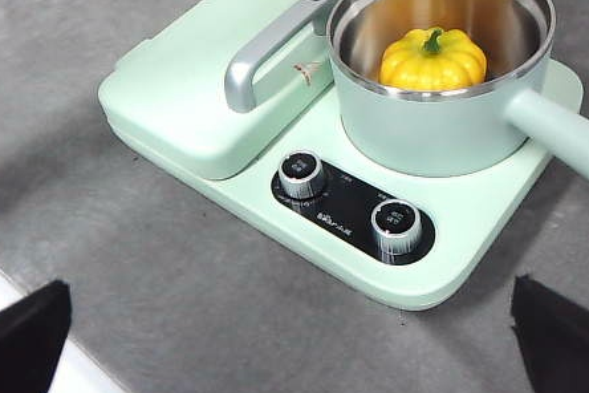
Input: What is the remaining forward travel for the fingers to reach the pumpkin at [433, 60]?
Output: ~34 centimetres
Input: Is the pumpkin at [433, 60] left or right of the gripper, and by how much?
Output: 11 centimetres right
